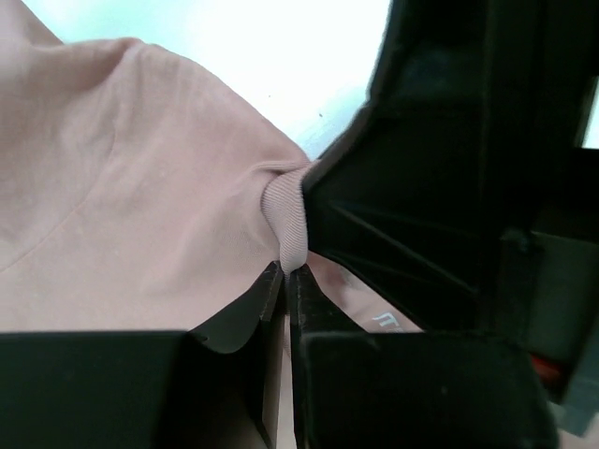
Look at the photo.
Depth reading at the spot at (218, 144)? Reply in plain English.
Along the camera's viewing axis, the spot at (218, 144) is 0.184 m out.
Depth of the spot at (18, 257) from the viewer? Reply in plain English.
From the viewpoint of this photo, the spot at (18, 257) is 0.189 m away.
What's the spatial distance between the spot at (18, 257) and the spot at (226, 41)? Reply in plain English.
distance from the spot at (18, 257) to the spot at (226, 41) is roughly 0.156 m
At what distance from the camera does the spot at (498, 328) appear? Reply in plain English.
Along the camera's viewing axis, the spot at (498, 328) is 0.077 m out.
the depth at the spot at (281, 275)? Reply in plain English.
The spot at (281, 275) has a depth from the camera of 0.131 m.
What's the camera depth reading for the spot at (226, 41)? Reply in plain English.
In camera coordinates, the spot at (226, 41) has a depth of 0.188 m.
What's the camera's distance to the spot at (314, 267)? Reply in plain English.
The distance between the lens and the spot at (314, 267) is 0.189 m.
